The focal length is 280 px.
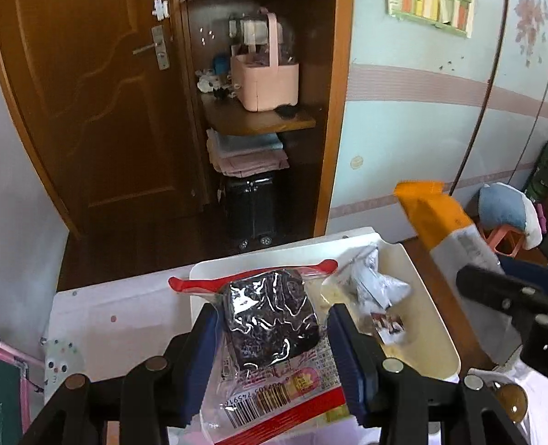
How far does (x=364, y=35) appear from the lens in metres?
0.591

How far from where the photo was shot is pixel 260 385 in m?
0.112

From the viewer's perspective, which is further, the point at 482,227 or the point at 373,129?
the point at 482,227

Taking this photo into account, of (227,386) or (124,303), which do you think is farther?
(124,303)

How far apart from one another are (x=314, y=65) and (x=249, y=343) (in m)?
0.770

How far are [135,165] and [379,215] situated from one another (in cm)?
115.5

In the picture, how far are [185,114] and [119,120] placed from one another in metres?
0.310

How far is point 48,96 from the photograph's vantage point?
2.806 ft

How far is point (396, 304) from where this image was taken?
1.304 feet

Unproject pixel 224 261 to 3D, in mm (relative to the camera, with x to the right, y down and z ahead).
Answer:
(-69, 53, 381)

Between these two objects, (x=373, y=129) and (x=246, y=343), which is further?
(x=373, y=129)

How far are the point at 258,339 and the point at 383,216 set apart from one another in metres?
1.169

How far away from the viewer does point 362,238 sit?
0.412m

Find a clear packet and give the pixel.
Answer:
(272, 351)

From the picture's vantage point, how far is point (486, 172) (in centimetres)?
121.8

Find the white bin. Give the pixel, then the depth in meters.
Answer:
[433, 319], 0.319 meters

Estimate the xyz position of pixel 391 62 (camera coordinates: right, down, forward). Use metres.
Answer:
(0.337, -0.464, 0.666)

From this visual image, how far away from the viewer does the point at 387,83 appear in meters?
0.713

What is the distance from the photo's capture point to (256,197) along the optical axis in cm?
115.8
